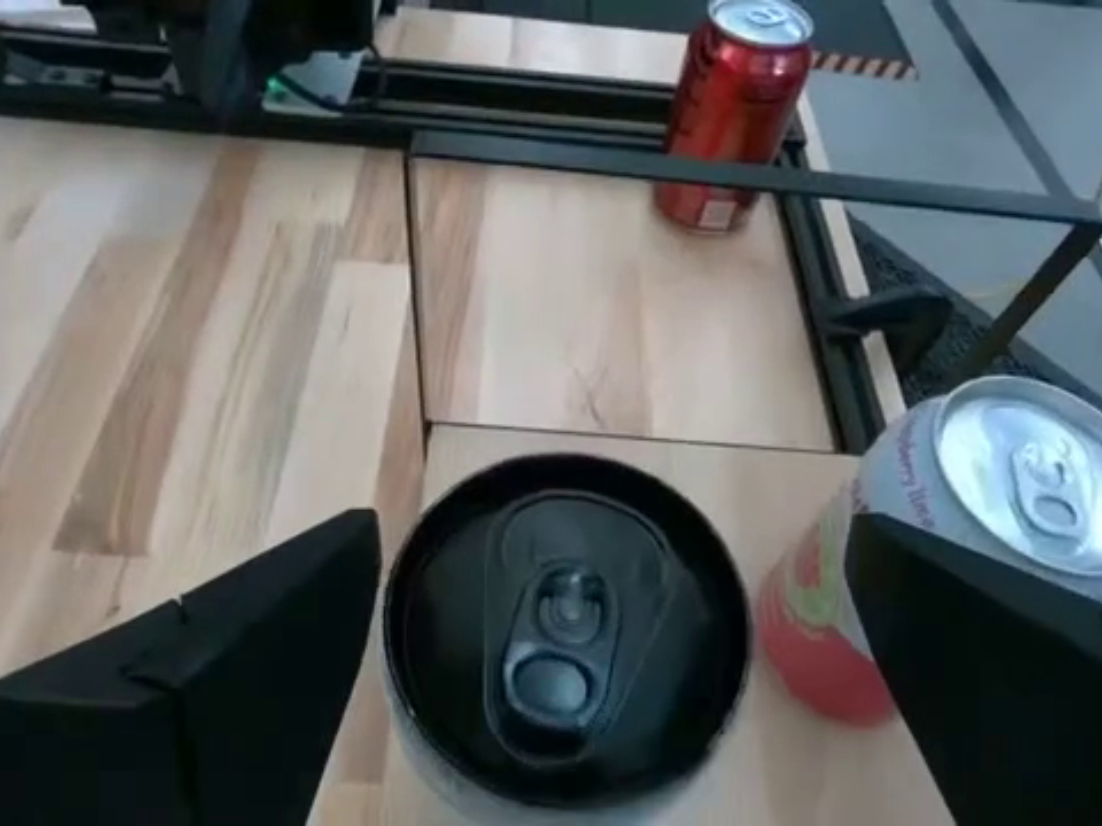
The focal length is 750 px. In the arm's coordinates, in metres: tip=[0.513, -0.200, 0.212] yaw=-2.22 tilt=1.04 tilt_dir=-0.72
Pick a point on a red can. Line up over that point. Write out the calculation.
Red can: pixel (747, 60)
Spot straight below the gripper: (509, 824)
Offset right in the picture ≈ 0.099 m
Offset up in the picture ≈ 0.321 m
Picture right, in the arm's axes = (cos(yaw), sin(yaw)) = (cos(-2.22), sin(-2.22)) = (-0.605, -0.797)
Picture up, in the arm's axes = (-sin(yaw), cos(yaw)) = (0.797, -0.605)
Move = offset right × picture right + offset up × picture up = 0.099 × (-0.605, -0.797) + 0.321 × (0.797, -0.605) = (0.196, -0.273) m
Target = tip + move = (0.513, -0.200) + (0.196, -0.273) = (0.709, -0.473) m
Length of the move = √(0.196² + (-0.273)²) = 0.336 m
Lined up before the move (within 0.02 m)? 0.336 ≥ 0.02, so no
